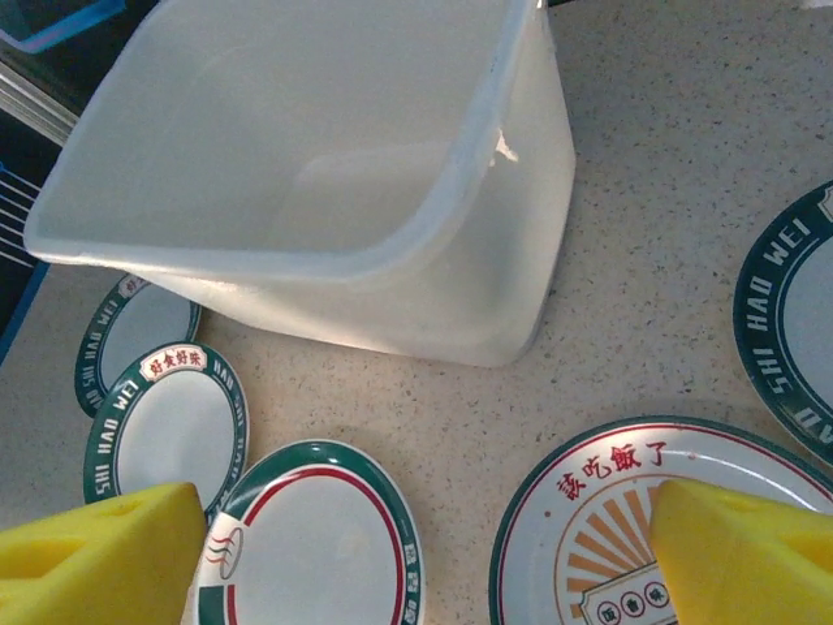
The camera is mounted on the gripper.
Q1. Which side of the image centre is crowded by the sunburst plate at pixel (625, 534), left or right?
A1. right

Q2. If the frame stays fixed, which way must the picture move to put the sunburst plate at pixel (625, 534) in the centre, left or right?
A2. left

